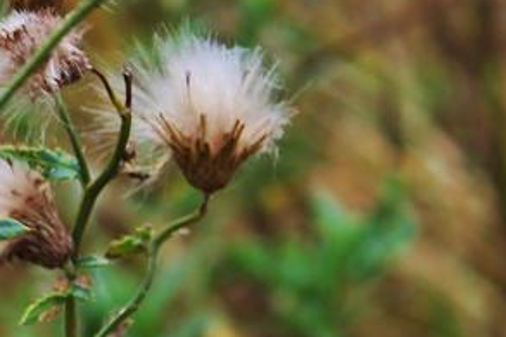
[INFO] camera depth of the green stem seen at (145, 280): 36.7 cm.
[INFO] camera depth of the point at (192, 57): 37.5 cm.
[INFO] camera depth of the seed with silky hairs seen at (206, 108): 36.5 cm.
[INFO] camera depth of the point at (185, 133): 36.6 cm.
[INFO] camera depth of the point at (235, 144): 36.4 cm.
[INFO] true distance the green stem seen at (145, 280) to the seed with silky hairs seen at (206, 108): 2.7 cm.
